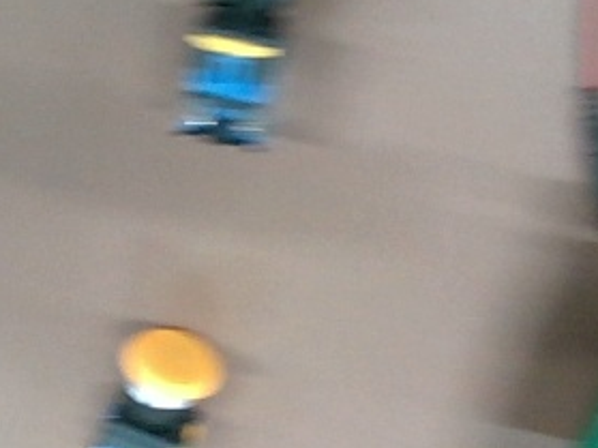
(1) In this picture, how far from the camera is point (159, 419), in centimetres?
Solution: 34.9 cm
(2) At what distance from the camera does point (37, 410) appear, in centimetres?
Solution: 39.2 cm
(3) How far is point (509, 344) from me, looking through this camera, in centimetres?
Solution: 34.7 cm
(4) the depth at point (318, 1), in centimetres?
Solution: 29.6 cm
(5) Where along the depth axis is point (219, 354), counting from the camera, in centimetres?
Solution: 36.6 cm
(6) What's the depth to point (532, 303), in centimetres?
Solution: 33.8 cm
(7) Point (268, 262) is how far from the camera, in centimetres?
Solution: 34.3 cm
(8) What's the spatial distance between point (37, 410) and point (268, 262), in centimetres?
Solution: 14.4 cm
